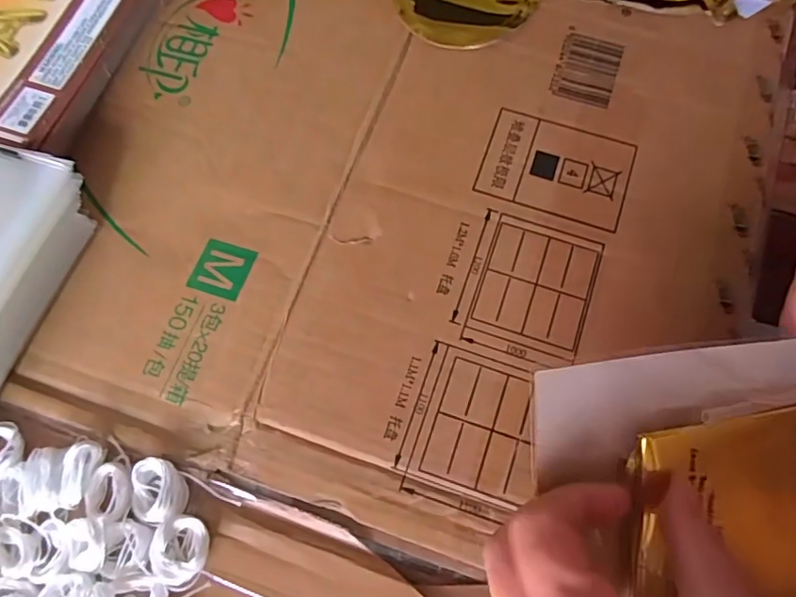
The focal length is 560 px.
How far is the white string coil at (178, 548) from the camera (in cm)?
27.7
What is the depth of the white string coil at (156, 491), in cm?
28.7
